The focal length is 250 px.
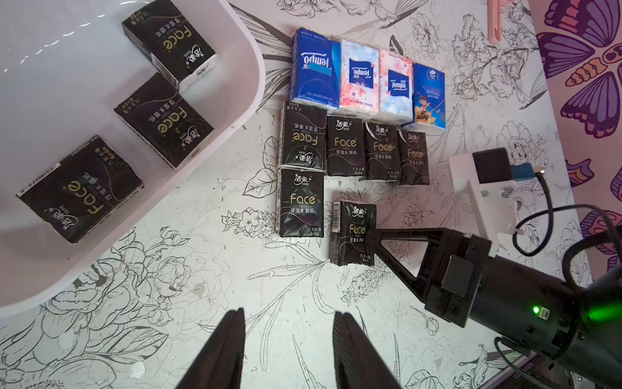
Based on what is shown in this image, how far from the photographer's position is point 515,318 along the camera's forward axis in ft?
0.68

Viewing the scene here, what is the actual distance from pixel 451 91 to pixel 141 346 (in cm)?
46.9

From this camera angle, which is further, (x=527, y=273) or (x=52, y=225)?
(x=527, y=273)

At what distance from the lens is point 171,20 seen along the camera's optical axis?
202 millimetres

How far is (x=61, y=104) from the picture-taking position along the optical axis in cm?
18.6

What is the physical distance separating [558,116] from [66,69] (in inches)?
30.06

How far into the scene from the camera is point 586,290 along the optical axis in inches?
8.13

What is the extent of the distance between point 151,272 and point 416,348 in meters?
0.31

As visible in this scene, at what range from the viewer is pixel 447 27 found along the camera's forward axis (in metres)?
0.39

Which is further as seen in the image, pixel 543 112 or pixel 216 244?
pixel 543 112

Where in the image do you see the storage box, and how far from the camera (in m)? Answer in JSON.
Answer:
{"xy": [18, 77], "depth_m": 0.175}

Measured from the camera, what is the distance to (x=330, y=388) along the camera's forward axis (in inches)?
10.88

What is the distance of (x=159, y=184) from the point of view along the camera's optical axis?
0.21 metres

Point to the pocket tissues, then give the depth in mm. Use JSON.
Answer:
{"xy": [345, 146], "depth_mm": 274}

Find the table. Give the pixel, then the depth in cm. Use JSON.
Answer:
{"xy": [292, 280], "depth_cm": 26.4}

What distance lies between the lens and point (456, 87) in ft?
1.28

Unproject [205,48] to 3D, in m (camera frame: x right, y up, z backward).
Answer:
(-0.095, 0.123, -0.215)

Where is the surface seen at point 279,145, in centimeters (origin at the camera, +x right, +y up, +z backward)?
(-3.5, 4.9, -26.7)

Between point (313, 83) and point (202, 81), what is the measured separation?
0.11 meters

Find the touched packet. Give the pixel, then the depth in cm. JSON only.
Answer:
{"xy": [352, 231], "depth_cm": 27.1}

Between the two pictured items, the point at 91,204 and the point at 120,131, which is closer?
the point at 91,204
